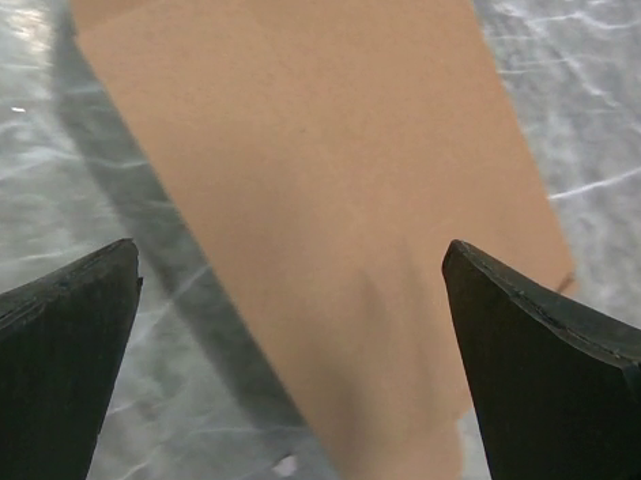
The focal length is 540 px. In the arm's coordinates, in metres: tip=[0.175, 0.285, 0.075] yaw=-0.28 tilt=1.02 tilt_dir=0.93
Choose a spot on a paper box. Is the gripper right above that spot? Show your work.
Paper box: at (309, 95)
Spot straight below the gripper: (262, 249)
Error right in the image ≈ 0.015 m
Error up in the image ≈ 0.049 m
Image right, in the arm's axes = (cos(yaw), sin(yaw)) = (cos(-0.28), sin(-0.28)) = (0.961, -0.276)
Image up, in the arm's axes = (-sin(yaw), cos(yaw)) = (0.276, 0.961)
Move = error right * image right + error up * image up = 0.015 * (0.961, -0.276) + 0.049 * (0.276, 0.961) = (0.028, 0.043) m
Goal = tip + move = (0.175, 0.285) + (0.028, 0.043) = (0.203, 0.328) m
Length of the move = sqrt(0.028^2 + 0.043^2) = 0.051 m
Lined up (within 0.02 m)? 0.051 >= 0.02, so no
